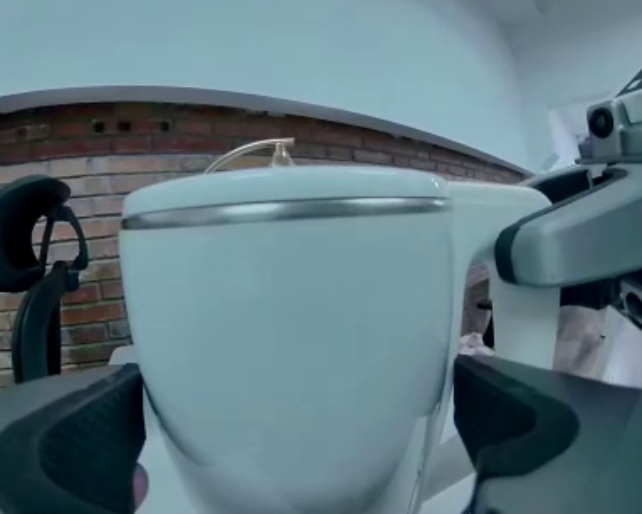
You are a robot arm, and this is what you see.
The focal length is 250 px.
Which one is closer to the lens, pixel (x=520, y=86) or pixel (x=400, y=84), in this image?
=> Pixel (x=400, y=84).
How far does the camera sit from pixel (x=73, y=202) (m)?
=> 0.5m.
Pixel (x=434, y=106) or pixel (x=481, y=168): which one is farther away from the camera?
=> Pixel (x=481, y=168).
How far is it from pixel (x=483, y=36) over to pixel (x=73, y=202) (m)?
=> 2.8m.
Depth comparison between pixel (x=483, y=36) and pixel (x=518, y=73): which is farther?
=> Pixel (x=518, y=73).
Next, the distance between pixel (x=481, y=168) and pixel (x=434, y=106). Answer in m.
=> 0.9m.
